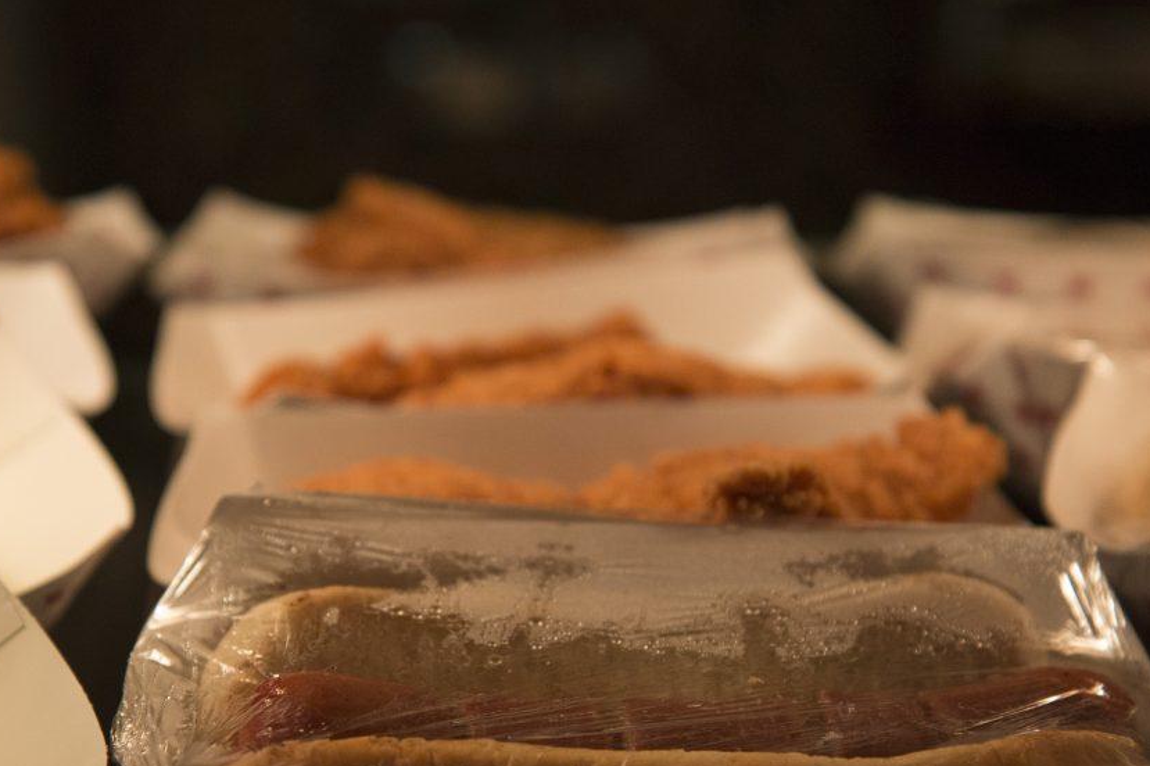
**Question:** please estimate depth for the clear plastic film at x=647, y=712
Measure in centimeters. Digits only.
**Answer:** 30.6

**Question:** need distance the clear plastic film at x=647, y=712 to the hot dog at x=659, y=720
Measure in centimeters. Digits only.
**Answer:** 0.3

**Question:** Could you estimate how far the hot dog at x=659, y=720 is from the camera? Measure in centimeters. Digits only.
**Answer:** 30.4

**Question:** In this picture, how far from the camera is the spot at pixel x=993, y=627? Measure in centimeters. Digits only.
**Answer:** 32.7

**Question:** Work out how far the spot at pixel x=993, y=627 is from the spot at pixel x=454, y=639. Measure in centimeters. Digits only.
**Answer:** 9.6

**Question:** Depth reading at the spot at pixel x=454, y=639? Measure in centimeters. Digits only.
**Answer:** 32.1

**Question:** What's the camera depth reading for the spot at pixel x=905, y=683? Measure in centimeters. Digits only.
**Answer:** 31.9

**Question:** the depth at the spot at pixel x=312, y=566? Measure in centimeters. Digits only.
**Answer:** 33.8

